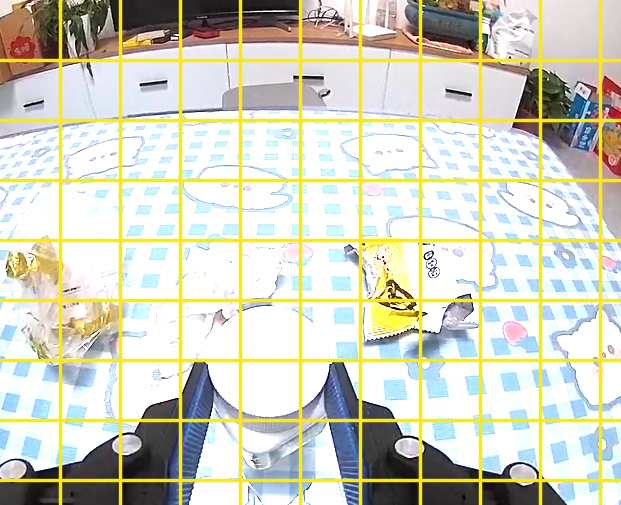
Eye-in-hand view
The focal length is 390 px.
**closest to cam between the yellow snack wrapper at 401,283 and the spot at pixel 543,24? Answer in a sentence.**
Between the yellow snack wrapper at 401,283 and the spot at pixel 543,24, the one more in the foreground is the yellow snack wrapper at 401,283.

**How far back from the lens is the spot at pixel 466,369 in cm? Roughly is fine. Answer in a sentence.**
In this image, the depth of the spot at pixel 466,369 is roughly 25 cm.

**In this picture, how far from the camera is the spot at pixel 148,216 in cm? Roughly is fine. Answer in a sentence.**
Along the camera's viewing axis, the spot at pixel 148,216 is 34 cm out.

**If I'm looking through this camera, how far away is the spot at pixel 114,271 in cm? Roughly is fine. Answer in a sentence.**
From the lens, the spot at pixel 114,271 is about 24 cm away.

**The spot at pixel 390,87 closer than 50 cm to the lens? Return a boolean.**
False

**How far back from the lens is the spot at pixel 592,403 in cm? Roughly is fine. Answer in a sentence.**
The camera sees the spot at pixel 592,403 at a depth of 23 cm.

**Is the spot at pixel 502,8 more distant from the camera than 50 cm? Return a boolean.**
True

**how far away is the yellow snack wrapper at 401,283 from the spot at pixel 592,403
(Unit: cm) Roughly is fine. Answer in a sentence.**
The straight-line distance between the spot at pixel 592,403 and the yellow snack wrapper at 401,283 is 19 cm.

